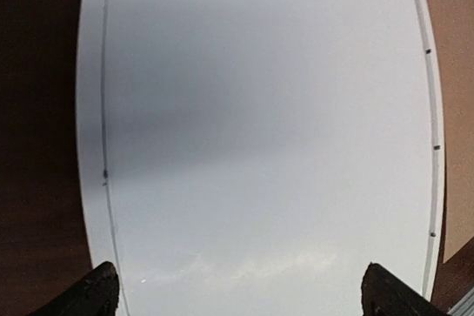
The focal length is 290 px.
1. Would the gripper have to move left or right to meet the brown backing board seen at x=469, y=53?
That's right.
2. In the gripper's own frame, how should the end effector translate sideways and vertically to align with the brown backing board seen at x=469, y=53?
It's 33.7 centimetres right and 5.7 centimetres up.
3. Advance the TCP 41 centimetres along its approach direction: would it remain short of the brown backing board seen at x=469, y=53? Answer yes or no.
No.
